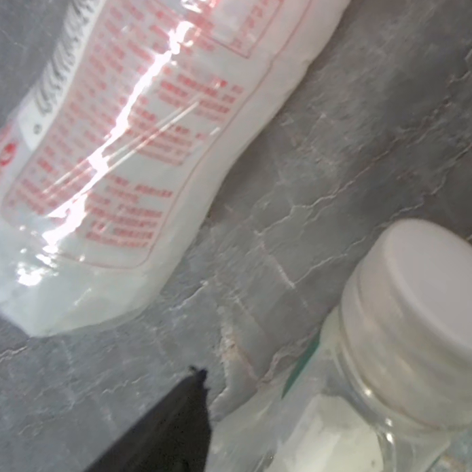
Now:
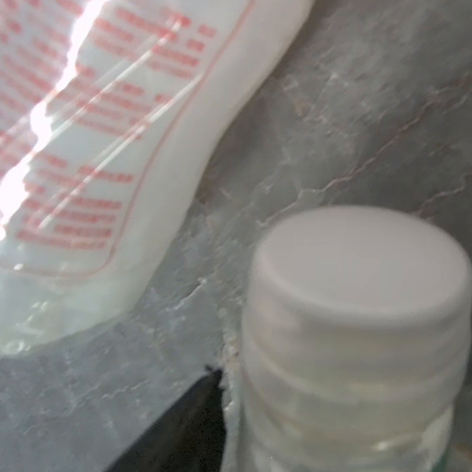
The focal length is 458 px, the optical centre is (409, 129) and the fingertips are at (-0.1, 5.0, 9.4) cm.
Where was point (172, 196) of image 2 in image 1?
[197, 209]
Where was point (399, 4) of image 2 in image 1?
[375, 63]
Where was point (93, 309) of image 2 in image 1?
[124, 300]
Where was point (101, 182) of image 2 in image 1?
[150, 196]
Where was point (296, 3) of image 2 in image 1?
[298, 66]
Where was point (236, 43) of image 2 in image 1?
[255, 97]
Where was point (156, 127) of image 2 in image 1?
[193, 156]
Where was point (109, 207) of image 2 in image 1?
[153, 215]
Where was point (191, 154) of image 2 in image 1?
[213, 176]
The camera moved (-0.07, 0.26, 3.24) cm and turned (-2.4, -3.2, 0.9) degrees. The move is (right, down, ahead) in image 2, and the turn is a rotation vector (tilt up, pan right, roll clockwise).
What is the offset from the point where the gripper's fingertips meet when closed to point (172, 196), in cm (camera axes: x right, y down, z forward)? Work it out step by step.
Match in image 1: (197, 209)
Lens distortion: small
Corrected for the turn = (197, 209) rotated by (2.4, 3.2, -0.9) degrees = (230, 191)
Disparity in x = 230 - 172 = 58 px
Pixels from centre = 230 - 409 = -179 px
Depth = (focal length · move right - pixels from centre · move ahead) / disparity = (458 · (-0.07) - (-179) · 3.24) / 58 = (-32.06 - (-579.96)) / 58 = 547.9 / 58 = 9.4 cm
Right of the camera = (x - centre x) · depth / focal length = (172 - 409) · 9.4 / 458 = -4.9 cm
Down from the camera = (y - centre y) · depth / focal length = (196 - 129) · 9.4 / 458 = 1.4 cm
Offset = (right, down, depth) - fingertips = (-4.9, 1.4, 9.4) - (-0.1, 5.0, 9.4) = (-4.8, -3.6, 0.0) cm
Would the fingertips close on that exact spot? no
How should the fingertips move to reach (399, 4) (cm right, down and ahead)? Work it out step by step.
Match in image 1: (375, 63)
Lens distortion: small
Corrected for the turn = (375, 63) rotated by (2.4, 3.2, -0.9) degrees = (399, 44)
Disparity in y = 44 - 4 = 40 px
Pixels from centre = 44 - 129 = -85 px
Depth = (focal length · move down - pixels from centre · move ahead) / disparity = (458 · 0.26 - (-85) · 3.24) / 40 = (119.08 - (-275.4)) / 40 = 394.48 / 40 = 9.9 cm
Right of the camera ≈ -0.2 cm
Down from the camera ≈ -2.5 cm
Offset = (right, down, depth) - fingertips = (-0.2, -2.5, 9.9) - (-0.1, 5.0, 9.4) = (-0.1, -7.5, 0.5) cm
Would the fingertips close on that exact spot? no
